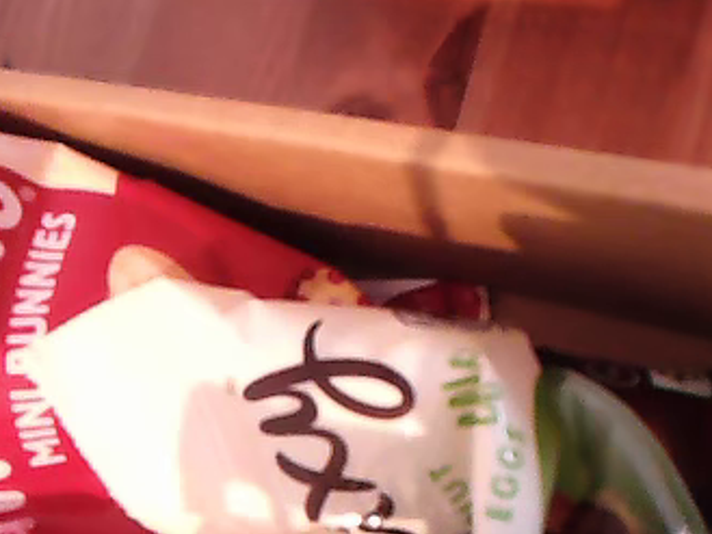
Operator: What is the depth value of the spot at (594,128)? Use a full sentence.
Robot: The picture puts the spot at (594,128) at a depth of 18.9 cm.
Operator: Given 9 cm, is the spot at (600,249) nearer the camera than that?
Robot: No
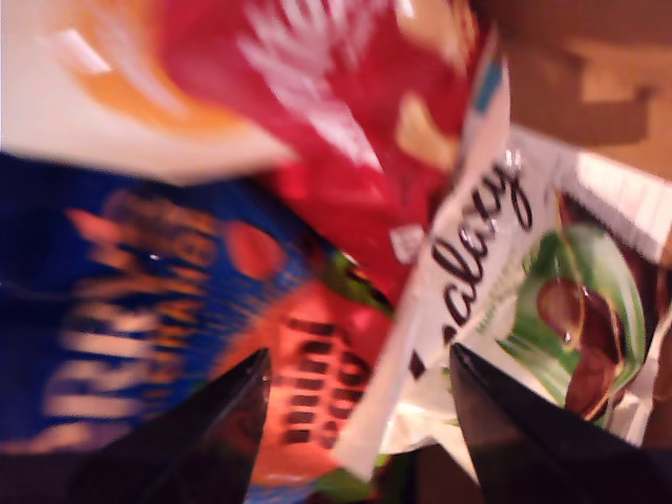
Operator: What is the depth value of the blue pouch located at (127,294)? Use a full sentence.
Robot: The picture puts the blue pouch located at (127,294) at a depth of 12.2 cm.
Operator: Given 27 cm, is the spot at (486,324) nearer the camera than that?
Robot: Yes
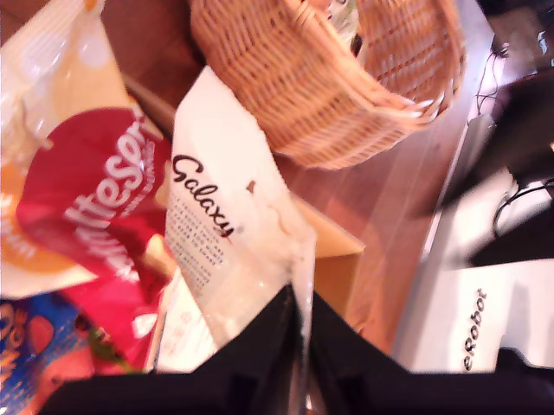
Operator: What is the depth value of the red bag located at (82,217)? Use a full sentence.
Robot: The picture puts the red bag located at (82,217) at a depth of 17.3 cm.
Operator: Given 10 cm, is the spot at (59,30) nearer the camera than that?
Robot: No
